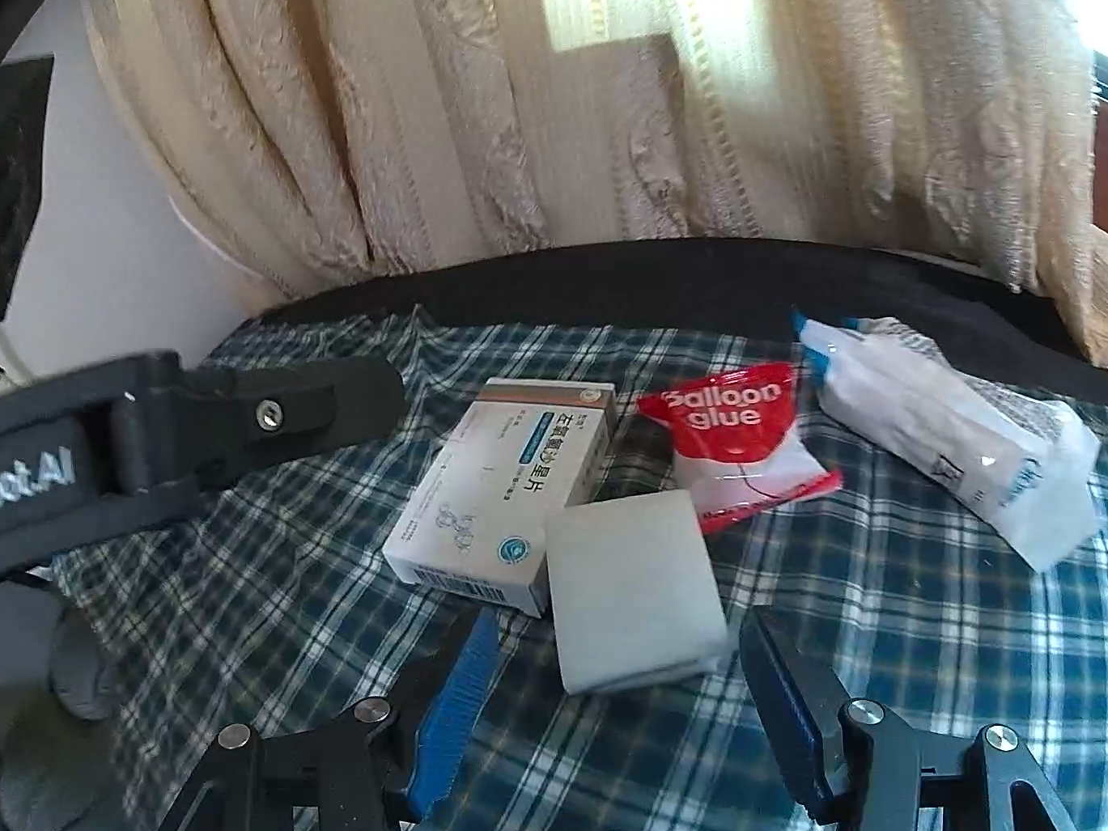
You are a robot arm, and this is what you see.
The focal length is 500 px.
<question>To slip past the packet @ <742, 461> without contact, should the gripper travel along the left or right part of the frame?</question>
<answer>left</answer>
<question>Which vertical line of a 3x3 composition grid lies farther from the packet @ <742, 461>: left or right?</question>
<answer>left</answer>
